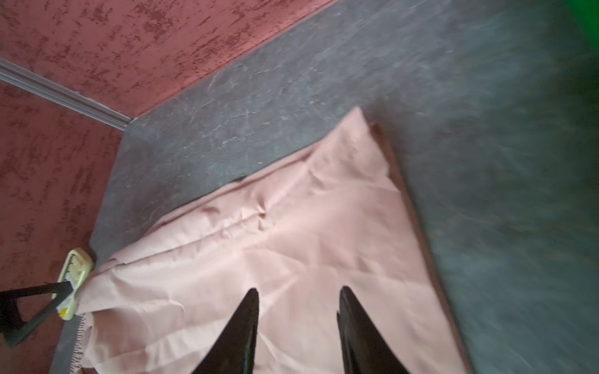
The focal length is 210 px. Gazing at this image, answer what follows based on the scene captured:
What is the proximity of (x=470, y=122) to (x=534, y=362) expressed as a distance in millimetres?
158

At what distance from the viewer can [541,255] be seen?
137 millimetres

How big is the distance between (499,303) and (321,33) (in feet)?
1.10

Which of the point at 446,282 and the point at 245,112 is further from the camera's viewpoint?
the point at 245,112

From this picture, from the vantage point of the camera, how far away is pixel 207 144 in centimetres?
38.2

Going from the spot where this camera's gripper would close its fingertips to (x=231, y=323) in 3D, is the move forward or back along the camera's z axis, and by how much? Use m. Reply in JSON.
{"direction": "back", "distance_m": 0.022}

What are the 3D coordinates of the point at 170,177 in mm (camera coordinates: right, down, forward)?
(-252, -7, 423)

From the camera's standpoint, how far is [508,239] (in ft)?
0.48

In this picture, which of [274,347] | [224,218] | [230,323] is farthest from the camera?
[224,218]

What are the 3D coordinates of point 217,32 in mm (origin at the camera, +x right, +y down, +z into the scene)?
(-145, -261, 393)

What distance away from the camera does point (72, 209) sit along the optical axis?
1.909ft

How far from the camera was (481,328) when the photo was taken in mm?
143

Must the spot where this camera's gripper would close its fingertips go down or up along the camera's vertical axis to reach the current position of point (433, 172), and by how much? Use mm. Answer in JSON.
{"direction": "up", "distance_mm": 57}

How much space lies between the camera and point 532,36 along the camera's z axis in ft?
0.56

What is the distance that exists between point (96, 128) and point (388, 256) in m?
0.86

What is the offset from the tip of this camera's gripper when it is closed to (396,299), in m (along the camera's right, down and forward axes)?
(0.078, 0.034, 0.066)

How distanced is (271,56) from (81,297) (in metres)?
0.45

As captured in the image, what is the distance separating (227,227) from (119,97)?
615 mm

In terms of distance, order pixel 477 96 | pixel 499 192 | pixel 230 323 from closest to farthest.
pixel 230 323
pixel 499 192
pixel 477 96

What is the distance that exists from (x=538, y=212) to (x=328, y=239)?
0.15 metres

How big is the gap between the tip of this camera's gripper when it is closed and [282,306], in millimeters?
140

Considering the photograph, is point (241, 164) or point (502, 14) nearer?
point (502, 14)

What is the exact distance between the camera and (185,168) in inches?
15.82

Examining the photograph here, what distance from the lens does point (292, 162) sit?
26.7 cm

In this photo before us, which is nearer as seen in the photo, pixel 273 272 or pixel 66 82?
pixel 273 272

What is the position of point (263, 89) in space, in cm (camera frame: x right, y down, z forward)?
(-5.2, -13.7, 33.8)

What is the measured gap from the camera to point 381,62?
0.779ft
